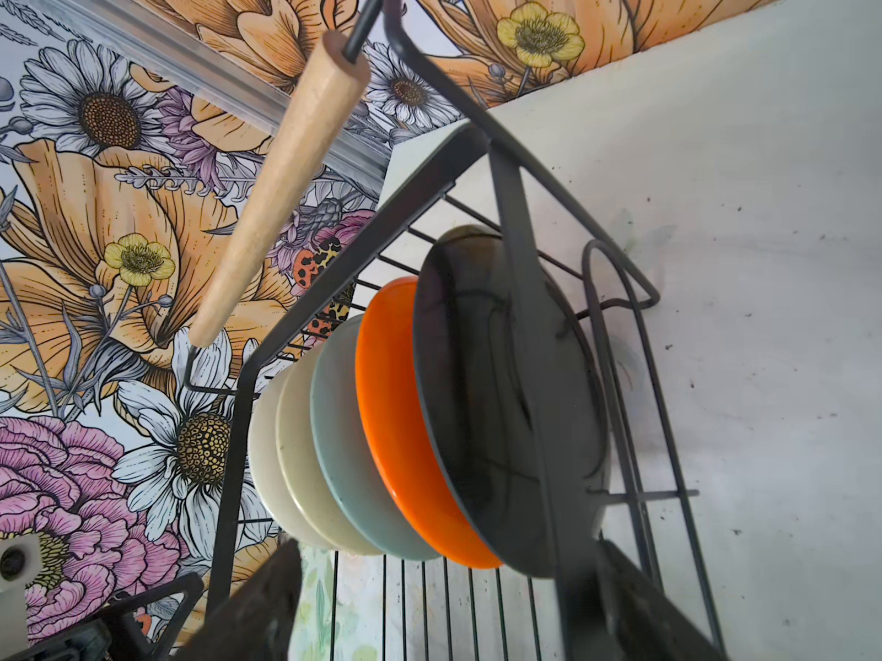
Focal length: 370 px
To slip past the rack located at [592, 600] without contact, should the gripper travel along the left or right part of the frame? left
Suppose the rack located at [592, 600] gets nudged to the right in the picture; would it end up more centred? no
